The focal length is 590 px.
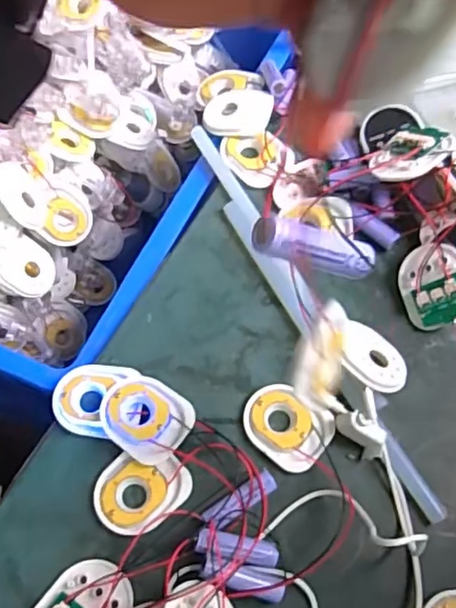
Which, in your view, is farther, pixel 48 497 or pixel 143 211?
pixel 143 211

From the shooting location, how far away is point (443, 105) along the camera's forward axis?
49.1 centimetres

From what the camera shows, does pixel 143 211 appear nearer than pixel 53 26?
No

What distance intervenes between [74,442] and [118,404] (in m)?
0.039

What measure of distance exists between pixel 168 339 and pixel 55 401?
88mm

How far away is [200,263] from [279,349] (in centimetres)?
9.0

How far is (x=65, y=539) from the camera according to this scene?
35.8cm

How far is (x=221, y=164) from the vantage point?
19.49 inches

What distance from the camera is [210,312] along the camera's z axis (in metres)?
0.433

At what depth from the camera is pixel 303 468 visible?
1.245 ft

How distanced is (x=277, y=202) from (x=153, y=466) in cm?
22.6

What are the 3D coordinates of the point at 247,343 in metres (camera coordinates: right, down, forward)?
(0.014, 0.028, 0.423)

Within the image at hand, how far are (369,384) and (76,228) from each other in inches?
12.33

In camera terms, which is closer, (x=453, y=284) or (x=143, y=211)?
(x=453, y=284)

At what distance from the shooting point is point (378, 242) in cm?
45.2

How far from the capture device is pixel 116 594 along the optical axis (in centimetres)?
34.0

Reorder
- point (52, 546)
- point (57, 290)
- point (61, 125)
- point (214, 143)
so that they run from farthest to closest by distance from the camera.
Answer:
point (57, 290), point (61, 125), point (214, 143), point (52, 546)

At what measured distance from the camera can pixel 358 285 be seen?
0.448m

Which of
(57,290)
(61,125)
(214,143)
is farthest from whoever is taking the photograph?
(57,290)

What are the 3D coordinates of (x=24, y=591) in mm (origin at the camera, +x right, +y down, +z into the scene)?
(-120, 169, 342)

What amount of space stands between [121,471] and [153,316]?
0.115 m

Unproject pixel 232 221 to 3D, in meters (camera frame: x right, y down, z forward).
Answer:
(0.003, -0.064, 0.469)

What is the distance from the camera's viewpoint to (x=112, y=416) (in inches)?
14.89
